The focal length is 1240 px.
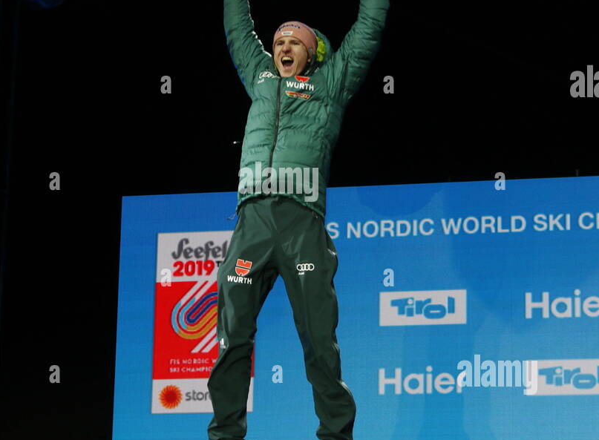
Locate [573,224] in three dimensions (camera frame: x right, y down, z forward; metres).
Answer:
(1.44, 0.02, 6.56)

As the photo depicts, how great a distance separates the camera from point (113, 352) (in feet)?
24.2

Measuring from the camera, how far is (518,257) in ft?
21.5

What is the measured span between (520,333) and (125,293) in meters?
2.21

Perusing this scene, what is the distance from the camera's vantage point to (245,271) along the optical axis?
16.0 ft

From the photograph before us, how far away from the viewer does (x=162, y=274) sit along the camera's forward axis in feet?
22.9

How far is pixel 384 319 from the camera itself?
6623mm

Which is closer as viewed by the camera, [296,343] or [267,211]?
[267,211]

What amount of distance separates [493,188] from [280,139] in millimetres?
2038

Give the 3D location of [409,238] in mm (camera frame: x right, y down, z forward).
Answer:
(594, 100, 6707)

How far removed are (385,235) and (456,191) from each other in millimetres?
452

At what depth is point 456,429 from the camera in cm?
638

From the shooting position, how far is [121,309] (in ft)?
22.9

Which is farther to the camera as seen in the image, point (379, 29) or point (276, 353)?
point (276, 353)

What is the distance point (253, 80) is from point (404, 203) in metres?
1.76

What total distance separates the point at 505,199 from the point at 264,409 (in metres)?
1.71

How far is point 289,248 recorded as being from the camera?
16.0ft

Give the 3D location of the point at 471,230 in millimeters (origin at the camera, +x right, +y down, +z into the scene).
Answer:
(922, 56, 6650)

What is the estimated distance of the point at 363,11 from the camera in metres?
5.21

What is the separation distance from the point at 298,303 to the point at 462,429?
6.17ft

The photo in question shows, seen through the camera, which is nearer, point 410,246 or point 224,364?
point 224,364
